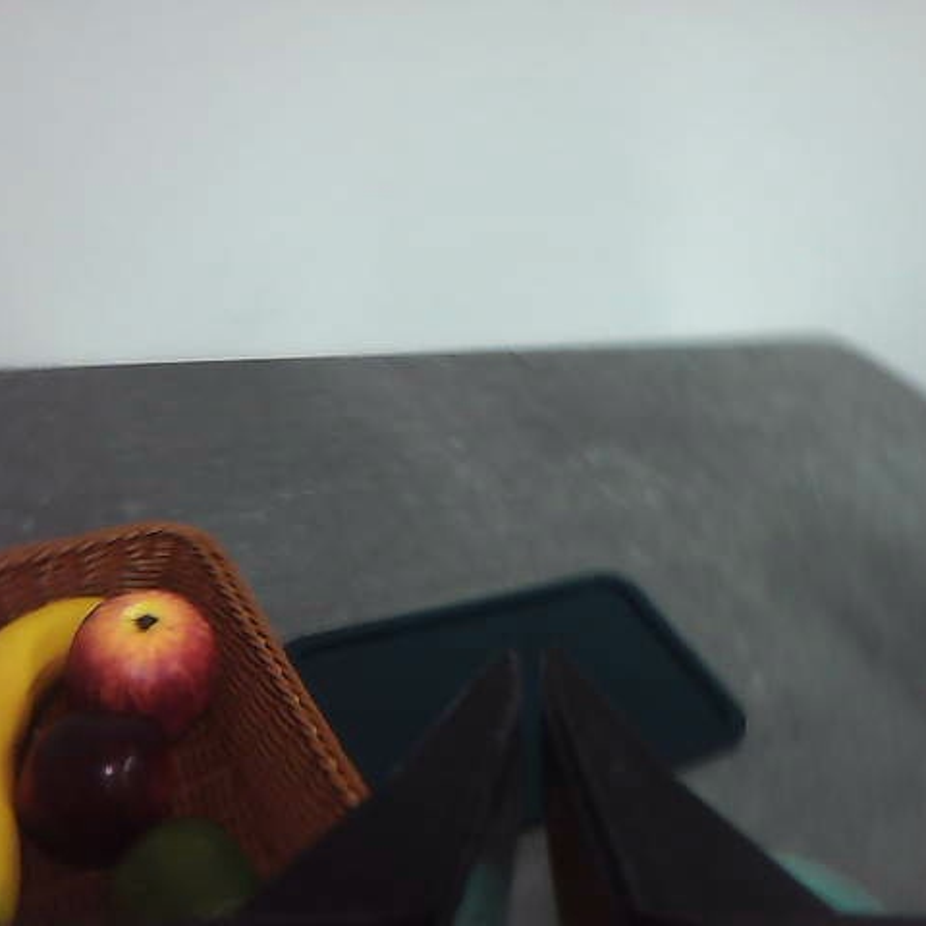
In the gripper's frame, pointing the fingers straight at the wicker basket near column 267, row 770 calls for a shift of 13.7 cm left and 23.5 cm down.
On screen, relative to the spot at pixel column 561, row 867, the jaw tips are higher.
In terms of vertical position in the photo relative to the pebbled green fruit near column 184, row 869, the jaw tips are further up.
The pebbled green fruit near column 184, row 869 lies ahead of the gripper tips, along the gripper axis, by 16.4 cm.
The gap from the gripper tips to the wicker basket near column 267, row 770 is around 37.9 cm.
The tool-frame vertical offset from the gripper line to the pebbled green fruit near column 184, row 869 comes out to 20.0 cm down.
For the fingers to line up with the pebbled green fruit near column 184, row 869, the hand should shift 13.8 cm left.
